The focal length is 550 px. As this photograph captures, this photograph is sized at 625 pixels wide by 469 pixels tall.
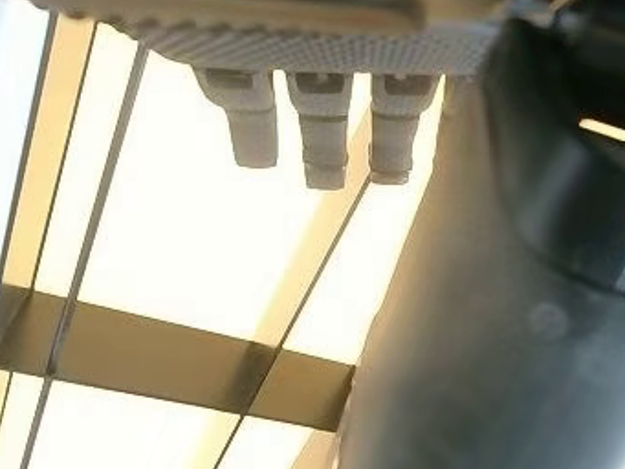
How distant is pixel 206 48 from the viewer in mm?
83

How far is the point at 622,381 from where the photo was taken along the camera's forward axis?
0.05 m

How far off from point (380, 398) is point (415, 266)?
0.64 inches

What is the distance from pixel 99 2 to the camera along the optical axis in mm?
65

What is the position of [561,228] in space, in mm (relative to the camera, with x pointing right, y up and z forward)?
(21, 0, 46)

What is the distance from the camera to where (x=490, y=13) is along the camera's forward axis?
5.6 cm

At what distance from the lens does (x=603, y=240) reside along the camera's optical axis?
0.04 m

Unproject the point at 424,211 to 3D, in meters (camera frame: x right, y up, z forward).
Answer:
(0.012, 0.002, 0.058)

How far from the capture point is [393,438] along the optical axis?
0.06m

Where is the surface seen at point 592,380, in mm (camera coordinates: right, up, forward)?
(26, -14, 50)

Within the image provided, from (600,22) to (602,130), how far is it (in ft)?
0.03

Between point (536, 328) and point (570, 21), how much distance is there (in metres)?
0.03

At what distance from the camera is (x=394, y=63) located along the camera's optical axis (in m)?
0.08

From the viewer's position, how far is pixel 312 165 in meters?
0.16

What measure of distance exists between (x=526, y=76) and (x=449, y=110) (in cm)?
1.2

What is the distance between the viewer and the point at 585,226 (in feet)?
0.15
